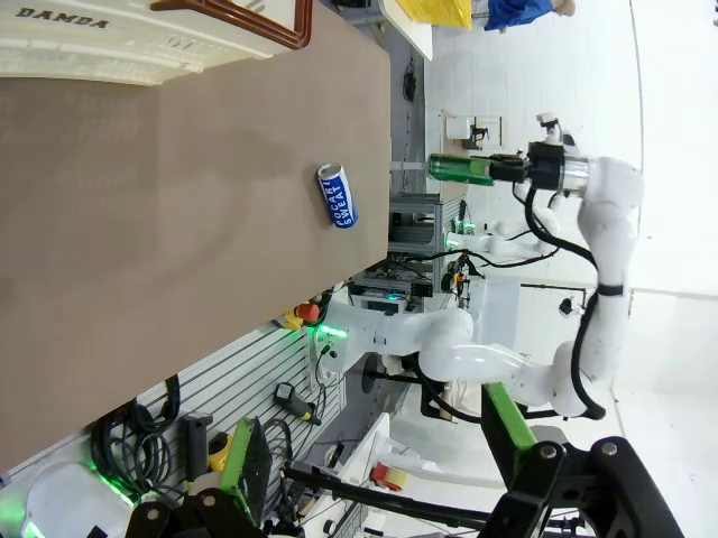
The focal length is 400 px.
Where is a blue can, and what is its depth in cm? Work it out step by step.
Location: (337, 195)
Opposite edges: (324, 200), (350, 192)
Span in the image = √((350 − 324)² + (200 − 192)²) = 27 px
Physical span ≈ 5.3 cm
Depth = focal length × physical span ÷ span in the image = 400 × 5.3 ÷ 27 = 78.5 cm
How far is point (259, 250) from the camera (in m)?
0.619
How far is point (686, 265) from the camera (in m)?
3.423
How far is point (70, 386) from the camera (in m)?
0.328
